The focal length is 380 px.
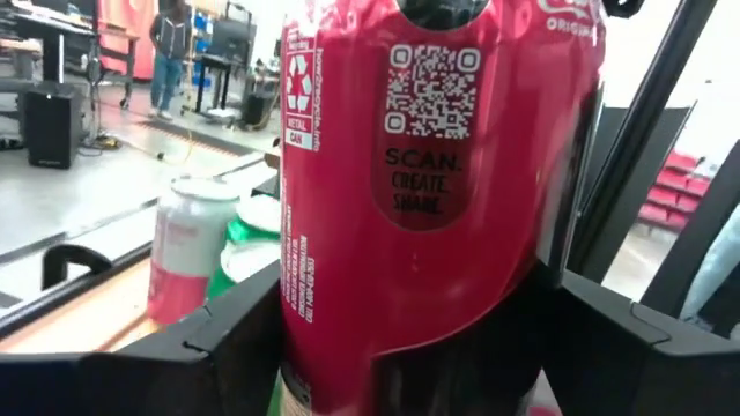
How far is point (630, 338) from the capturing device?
6.3cm

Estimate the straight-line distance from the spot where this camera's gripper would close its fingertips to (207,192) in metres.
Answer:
0.232

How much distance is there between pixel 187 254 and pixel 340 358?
251 millimetres

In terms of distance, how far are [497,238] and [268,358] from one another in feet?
0.189

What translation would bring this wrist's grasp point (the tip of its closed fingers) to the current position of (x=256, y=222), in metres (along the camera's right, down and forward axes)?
(-0.092, -0.011, 0.154)

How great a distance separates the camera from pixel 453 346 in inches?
2.72

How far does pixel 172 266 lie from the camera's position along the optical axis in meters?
0.289

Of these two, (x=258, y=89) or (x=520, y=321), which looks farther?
(x=258, y=89)

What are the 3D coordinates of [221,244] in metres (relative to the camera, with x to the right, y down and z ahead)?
(-0.117, 0.026, 0.291)

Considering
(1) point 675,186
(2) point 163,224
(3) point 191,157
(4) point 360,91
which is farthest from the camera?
(1) point 675,186

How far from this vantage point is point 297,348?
80mm

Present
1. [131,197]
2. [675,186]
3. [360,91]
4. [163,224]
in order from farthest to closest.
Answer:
[675,186]
[131,197]
[163,224]
[360,91]

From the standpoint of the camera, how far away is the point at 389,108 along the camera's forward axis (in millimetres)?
60

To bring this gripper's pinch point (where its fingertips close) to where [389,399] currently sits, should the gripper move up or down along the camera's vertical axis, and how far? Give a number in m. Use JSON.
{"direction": "down", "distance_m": 0.018}

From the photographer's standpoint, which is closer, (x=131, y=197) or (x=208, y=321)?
(x=208, y=321)

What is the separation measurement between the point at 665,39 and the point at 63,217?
2967 millimetres

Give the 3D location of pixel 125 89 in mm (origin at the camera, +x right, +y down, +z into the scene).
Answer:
(-3479, -1713, 5226)

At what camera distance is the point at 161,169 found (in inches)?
138.34

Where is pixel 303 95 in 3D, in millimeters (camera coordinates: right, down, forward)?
(-12, -21, 67)

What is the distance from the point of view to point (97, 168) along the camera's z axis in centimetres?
314.5

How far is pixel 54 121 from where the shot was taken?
9.248 ft

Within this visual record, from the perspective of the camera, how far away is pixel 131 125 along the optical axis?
14.519 feet

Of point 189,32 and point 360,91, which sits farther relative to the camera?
point 189,32

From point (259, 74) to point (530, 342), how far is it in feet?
20.176

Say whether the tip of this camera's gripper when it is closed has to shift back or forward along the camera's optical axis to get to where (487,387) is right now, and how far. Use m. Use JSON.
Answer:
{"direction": "back", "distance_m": 0.036}

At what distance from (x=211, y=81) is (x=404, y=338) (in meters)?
6.295

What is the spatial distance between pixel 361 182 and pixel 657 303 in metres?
2.921
